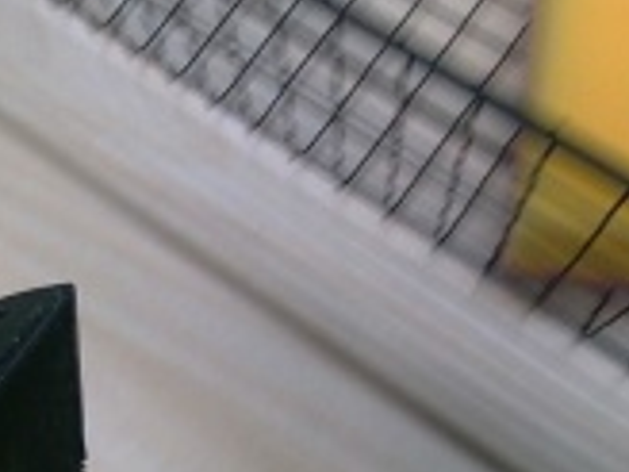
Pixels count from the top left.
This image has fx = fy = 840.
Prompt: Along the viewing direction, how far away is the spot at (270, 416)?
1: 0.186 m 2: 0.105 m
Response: 1

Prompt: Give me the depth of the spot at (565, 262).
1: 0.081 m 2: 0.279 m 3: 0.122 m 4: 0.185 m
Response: 4

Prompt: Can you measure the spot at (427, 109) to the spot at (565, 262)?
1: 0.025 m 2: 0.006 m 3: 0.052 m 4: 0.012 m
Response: 3

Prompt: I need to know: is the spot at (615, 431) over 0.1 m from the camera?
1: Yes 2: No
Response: 1

